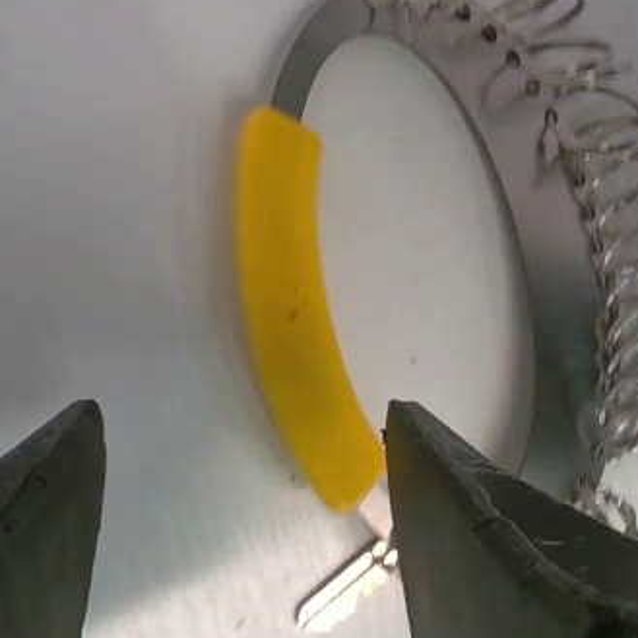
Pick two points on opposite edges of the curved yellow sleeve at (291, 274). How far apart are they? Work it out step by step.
Actual size ≈ 8.2 cm
Edges: (258, 109), (339, 508)
Size in the image = √((339 - 258)² + (508 - 109)²) = 407 px
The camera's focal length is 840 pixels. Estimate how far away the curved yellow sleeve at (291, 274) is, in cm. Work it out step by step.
Depth = focal length × actual size / size in the image = 840 × 8.2 / 407 = 16.9 cm
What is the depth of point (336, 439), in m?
0.168
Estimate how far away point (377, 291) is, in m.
0.182
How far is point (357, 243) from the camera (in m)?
0.180
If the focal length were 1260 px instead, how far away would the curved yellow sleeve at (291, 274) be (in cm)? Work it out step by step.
Depth = focal length × actual size / size in the image = 1260 × 8.2 / 407 = 25.4 cm
